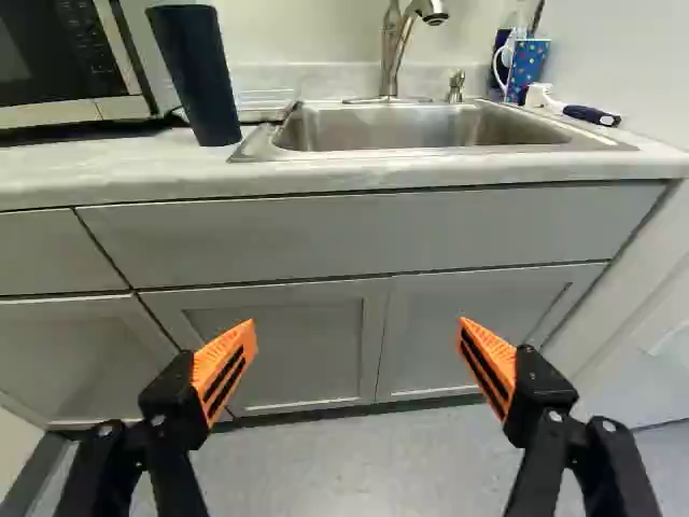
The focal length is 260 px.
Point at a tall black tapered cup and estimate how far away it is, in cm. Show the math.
Pixel: (199, 75)
Endpoints: (172, 80), (227, 68)
Span in pixels = √((227 − 172)² + (80 − 68)²) = 56 px
True span ≈ 7.8 cm
Depth = focal length × true span / span in pixels = 260 × 7.8 / 56 = 36.2 cm
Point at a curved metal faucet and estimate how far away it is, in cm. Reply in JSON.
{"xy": [396, 49], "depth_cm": 62.6}
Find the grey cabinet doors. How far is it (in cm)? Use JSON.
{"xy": [285, 339], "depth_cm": 53.5}
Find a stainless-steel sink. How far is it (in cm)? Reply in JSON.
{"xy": [388, 127], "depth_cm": 72.9}
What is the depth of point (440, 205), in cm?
38.1
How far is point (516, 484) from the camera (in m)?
0.084
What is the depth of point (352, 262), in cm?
43.0
